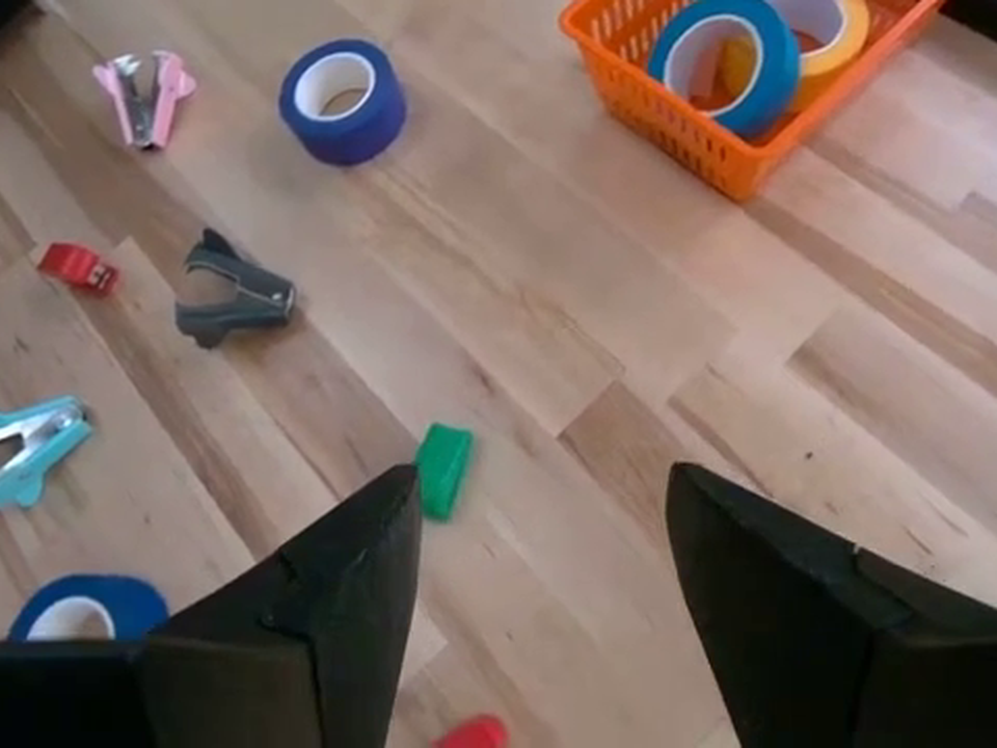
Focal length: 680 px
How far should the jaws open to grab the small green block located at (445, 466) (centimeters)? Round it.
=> 2
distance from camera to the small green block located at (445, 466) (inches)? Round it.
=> 11
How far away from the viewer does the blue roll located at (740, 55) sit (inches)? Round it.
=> 11
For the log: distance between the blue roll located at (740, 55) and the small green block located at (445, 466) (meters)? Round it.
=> 0.22
